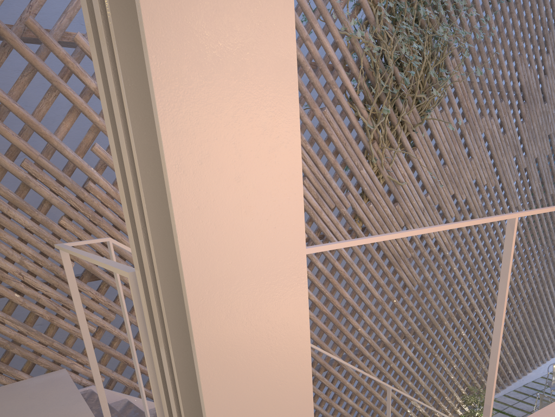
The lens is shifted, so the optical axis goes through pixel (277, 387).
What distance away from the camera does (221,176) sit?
0.43 metres

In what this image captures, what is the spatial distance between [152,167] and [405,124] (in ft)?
8.35

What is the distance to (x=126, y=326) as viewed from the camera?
122 cm

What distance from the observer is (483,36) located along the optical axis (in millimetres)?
2655

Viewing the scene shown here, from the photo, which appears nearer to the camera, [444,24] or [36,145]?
[444,24]

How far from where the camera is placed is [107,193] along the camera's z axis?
5.40 feet

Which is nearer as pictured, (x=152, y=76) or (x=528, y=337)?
(x=152, y=76)

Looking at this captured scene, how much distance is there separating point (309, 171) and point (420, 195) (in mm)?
946

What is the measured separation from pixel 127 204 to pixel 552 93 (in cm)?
420

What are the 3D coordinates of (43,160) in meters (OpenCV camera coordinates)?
(-0.77, -0.75, 1.47)

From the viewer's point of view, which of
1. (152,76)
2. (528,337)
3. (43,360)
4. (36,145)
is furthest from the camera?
(528,337)

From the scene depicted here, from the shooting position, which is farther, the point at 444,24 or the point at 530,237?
the point at 530,237

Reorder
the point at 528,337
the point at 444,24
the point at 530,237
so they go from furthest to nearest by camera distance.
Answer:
the point at 528,337, the point at 530,237, the point at 444,24

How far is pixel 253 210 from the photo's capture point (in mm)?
454

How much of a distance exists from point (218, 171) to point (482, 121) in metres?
3.28

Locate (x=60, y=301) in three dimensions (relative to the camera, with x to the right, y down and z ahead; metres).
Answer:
(-0.79, -0.32, 1.63)

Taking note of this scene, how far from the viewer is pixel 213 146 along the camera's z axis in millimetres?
413

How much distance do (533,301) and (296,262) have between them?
4478mm

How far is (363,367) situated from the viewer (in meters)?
2.86

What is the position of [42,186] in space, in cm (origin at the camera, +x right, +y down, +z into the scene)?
(-79, -68, 150)

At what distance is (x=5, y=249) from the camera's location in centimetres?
148

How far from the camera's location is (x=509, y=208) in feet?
11.8

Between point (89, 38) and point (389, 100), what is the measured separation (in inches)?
90.7
